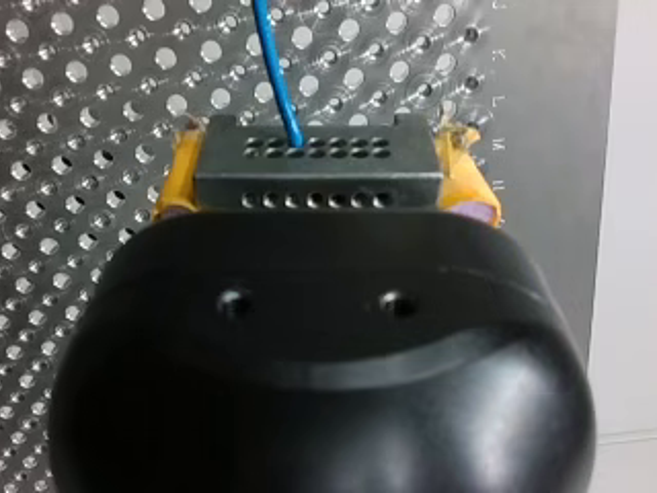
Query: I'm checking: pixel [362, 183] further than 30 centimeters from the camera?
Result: Nope
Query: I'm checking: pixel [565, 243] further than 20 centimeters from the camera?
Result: Yep
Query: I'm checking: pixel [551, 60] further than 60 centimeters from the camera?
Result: Nope
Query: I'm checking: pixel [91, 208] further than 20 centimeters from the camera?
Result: Yep
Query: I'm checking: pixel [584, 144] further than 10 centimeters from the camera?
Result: Yep
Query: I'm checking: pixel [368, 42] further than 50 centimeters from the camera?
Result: Nope
